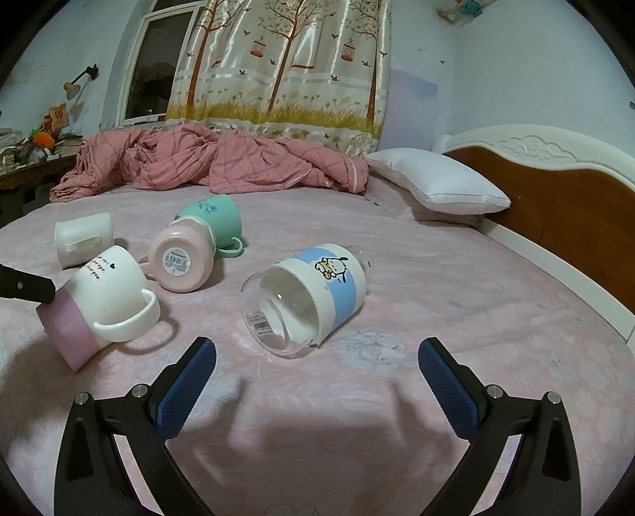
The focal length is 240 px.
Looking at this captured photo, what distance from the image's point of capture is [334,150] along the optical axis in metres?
1.150

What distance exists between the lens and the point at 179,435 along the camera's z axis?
4.00 inches

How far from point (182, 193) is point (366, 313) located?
30.10 inches

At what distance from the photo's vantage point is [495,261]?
51.3 centimetres

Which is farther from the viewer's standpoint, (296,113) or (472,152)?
(296,113)

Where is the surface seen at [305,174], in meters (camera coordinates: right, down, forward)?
(-0.053, -0.405, 0.998)

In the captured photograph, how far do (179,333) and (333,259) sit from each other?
0.157m

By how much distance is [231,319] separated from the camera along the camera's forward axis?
0.745 feet

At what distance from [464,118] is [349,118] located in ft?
2.241

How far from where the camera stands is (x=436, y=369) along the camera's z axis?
3.42 inches

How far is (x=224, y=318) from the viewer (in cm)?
22.5

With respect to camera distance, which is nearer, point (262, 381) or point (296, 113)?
point (262, 381)

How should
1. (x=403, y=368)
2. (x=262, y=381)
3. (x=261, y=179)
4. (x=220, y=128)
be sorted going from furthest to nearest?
(x=220, y=128) > (x=261, y=179) > (x=403, y=368) > (x=262, y=381)

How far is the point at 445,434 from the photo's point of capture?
0.121 meters

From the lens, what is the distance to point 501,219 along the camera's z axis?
753 mm

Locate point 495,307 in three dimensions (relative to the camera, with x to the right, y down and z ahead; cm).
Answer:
(26.8, 5.9, 29.5)

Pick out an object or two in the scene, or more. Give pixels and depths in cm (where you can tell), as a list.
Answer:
- blue band [343, 297]
- white pillow [437, 183]: 65.6 cm
- pink quilt [206, 163]: 86.6 cm

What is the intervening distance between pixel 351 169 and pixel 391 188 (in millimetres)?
208
